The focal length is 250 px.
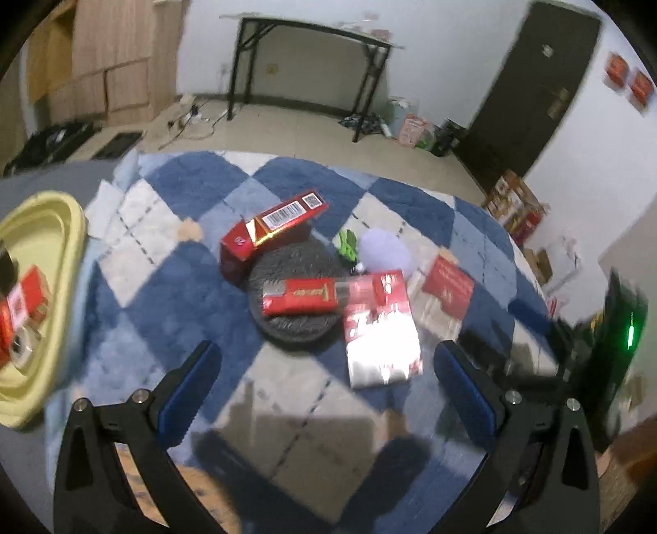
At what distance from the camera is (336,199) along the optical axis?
0.29 m

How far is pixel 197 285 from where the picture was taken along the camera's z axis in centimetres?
19.6

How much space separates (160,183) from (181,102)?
172.7 centimetres

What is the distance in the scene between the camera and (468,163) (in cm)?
174.8

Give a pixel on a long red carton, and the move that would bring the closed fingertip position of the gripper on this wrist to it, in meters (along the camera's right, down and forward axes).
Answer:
[273, 230], offset (-0.036, -0.063, 0.044)

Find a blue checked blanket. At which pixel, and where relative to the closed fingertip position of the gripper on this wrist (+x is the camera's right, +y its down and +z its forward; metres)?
(173, 288), offset (-0.130, -0.020, 0.058)

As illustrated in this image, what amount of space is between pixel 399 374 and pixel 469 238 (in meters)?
0.24

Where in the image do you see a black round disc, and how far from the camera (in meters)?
(295, 328), 0.155 meters

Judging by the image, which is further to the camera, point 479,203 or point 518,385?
point 479,203

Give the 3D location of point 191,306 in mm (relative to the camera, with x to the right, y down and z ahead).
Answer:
(-109, 29, 186)

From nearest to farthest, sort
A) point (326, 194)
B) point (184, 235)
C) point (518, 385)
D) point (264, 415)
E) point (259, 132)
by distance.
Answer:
point (518, 385) → point (264, 415) → point (184, 235) → point (326, 194) → point (259, 132)

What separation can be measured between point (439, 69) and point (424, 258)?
1.96 meters

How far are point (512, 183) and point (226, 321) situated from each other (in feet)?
4.55

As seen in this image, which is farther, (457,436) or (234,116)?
(234,116)

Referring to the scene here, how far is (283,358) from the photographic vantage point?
187 millimetres

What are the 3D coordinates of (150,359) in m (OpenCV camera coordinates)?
(-0.138, 0.070, 0.156)

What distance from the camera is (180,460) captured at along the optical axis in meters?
0.12

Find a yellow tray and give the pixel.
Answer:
(45,255)

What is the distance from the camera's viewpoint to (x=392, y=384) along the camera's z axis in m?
0.19

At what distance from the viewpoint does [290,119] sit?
4.735 feet

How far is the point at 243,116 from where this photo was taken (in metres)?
1.34

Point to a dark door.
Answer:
(534,90)
